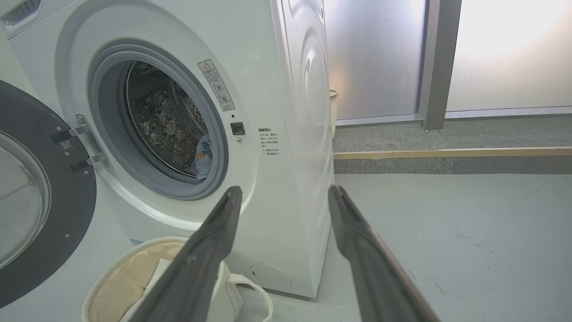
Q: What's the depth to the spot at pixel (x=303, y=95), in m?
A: 0.413 m.
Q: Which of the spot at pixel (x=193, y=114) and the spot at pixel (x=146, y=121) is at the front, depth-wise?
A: The spot at pixel (x=146, y=121).
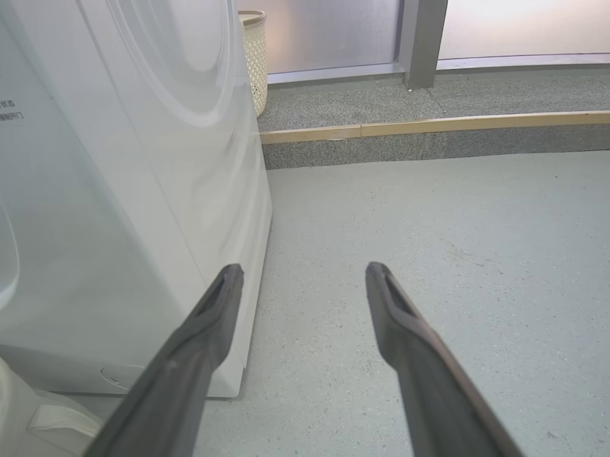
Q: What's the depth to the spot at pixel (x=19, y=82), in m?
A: 0.150 m.
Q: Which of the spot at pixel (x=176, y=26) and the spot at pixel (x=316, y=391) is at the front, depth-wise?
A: The spot at pixel (x=176, y=26).
